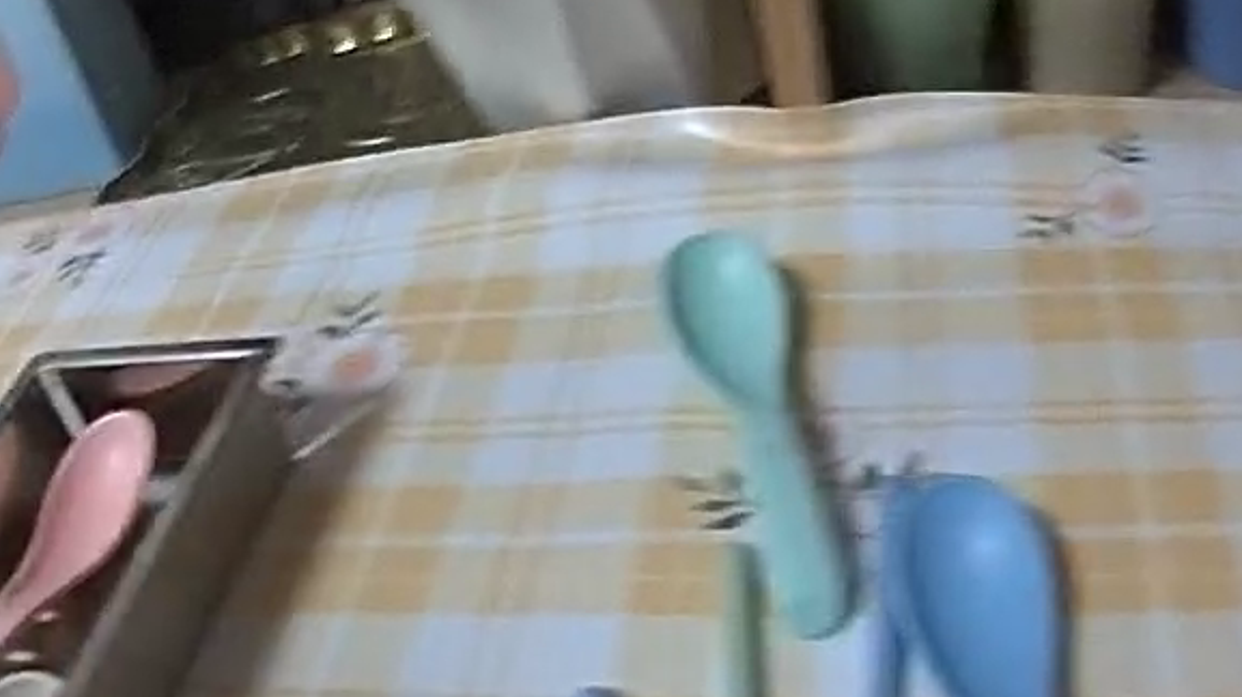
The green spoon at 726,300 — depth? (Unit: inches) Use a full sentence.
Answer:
From the look of it, the green spoon at 726,300 is 15.3 inches from the camera.
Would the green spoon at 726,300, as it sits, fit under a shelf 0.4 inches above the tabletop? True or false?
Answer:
False
